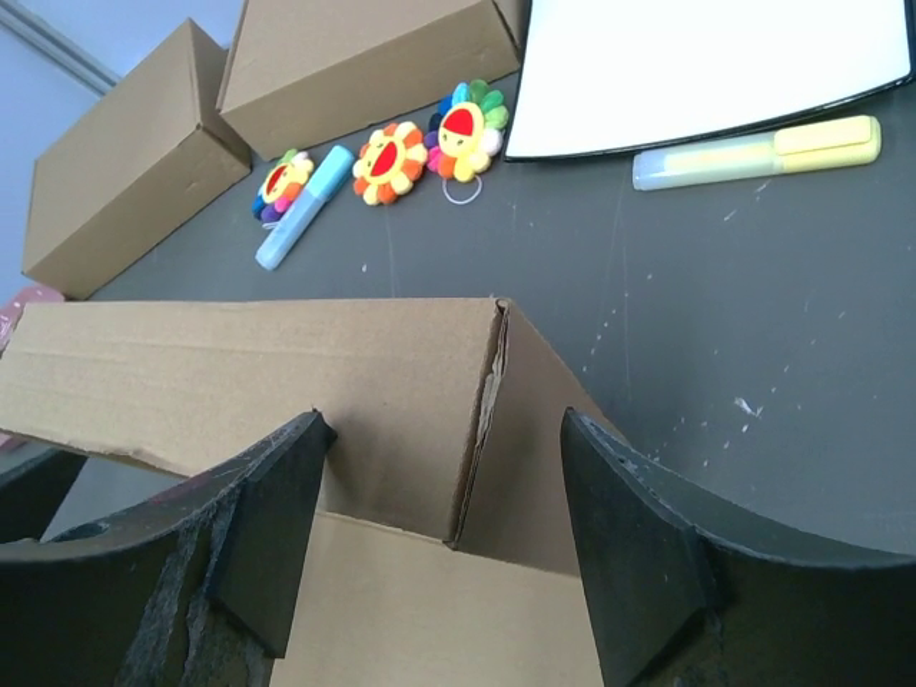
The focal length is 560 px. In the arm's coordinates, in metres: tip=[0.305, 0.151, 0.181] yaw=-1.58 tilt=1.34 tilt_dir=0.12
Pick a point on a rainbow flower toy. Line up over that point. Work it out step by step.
Rainbow flower toy: pixel (288, 178)
Where the gripper would land: (443, 424)
Gap right in the picture ≈ -0.227 m
Gap up in the picture ≈ 0.282 m
Picture right, in the arm's axes = (cos(yaw), sin(yaw)) = (cos(-1.58), sin(-1.58)) = (-0.009, -1.000)
Picture up, in the arm's axes = (-sin(yaw), cos(yaw)) = (1.000, -0.009)
Move = gap right · picture right + gap up · picture up = -0.227 · (-0.009, -1.000) + 0.282 · (1.000, -0.009) = (0.284, 0.224) m
Goal = tip + move = (0.305, 0.151) + (0.284, 0.224) = (0.589, 0.375) m
Length of the move = √(0.284² + 0.224²) = 0.362 m
Already lined up (within 0.02 m)? 0.362 ≥ 0.02, so no
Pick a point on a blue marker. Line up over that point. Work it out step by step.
Blue marker: pixel (325, 182)
Where the gripper would land: (443, 424)
Gap right in the picture ≈ -0.189 m
Gap up in the picture ≈ 0.267 m
Picture right, in the arm's axes = (cos(yaw), sin(yaw)) = (cos(-1.58), sin(-1.58)) = (-0.009, -1.000)
Picture up, in the arm's axes = (-sin(yaw), cos(yaw)) = (1.000, -0.009)
Move = gap right · picture right + gap up · picture up = -0.189 · (-0.009, -1.000) + 0.267 · (1.000, -0.009) = (0.269, 0.187) m
Goal = tip + move = (0.305, 0.151) + (0.269, 0.187) = (0.574, 0.338) m
Length of the move = √(0.269² + 0.187²) = 0.328 m
Already lined up (within 0.02 m)? 0.328 ≥ 0.02, so no
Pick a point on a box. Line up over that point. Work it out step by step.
Box: pixel (319, 70)
Where the gripper would land: (443, 424)
Gap right in the picture ≈ -0.163 m
Gap up in the picture ≈ 0.329 m
Picture right, in the arm's axes = (cos(yaw), sin(yaw)) = (cos(-1.58), sin(-1.58)) = (-0.009, -1.000)
Picture up, in the arm's axes = (-sin(yaw), cos(yaw)) = (1.000, -0.009)
Move = gap right · picture right + gap up · picture up = -0.163 · (-0.009, -1.000) + 0.329 · (1.000, -0.009) = (0.330, 0.160) m
Goal = tip + move = (0.305, 0.151) + (0.330, 0.160) = (0.635, 0.311) m
Length of the move = √(0.330² + 0.160²) = 0.367 m
Already lined up (within 0.02 m)? 0.367 ≥ 0.02, so no
